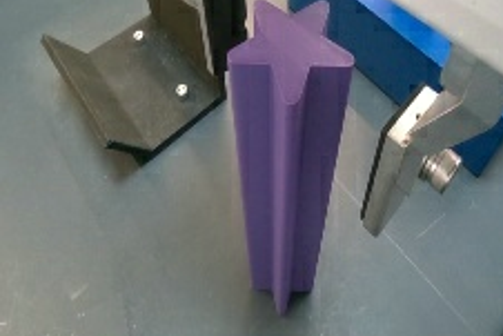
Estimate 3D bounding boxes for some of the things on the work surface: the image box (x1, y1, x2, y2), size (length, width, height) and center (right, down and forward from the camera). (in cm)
purple star-shaped prism: [229, 0, 354, 314], [3.9, 3.8, 15.1], [1.6, 1.6, 17.9] cm

